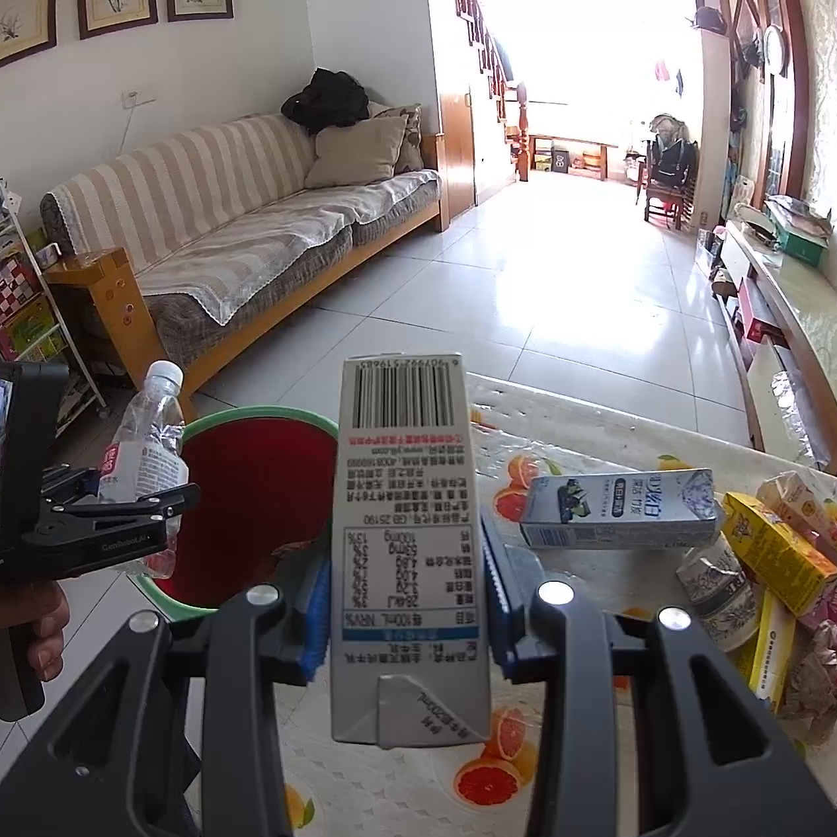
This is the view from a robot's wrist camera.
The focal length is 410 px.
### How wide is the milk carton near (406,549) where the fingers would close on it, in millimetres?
35 millimetres

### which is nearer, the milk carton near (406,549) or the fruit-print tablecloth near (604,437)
the milk carton

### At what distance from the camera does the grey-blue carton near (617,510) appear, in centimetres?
25.4 centimetres

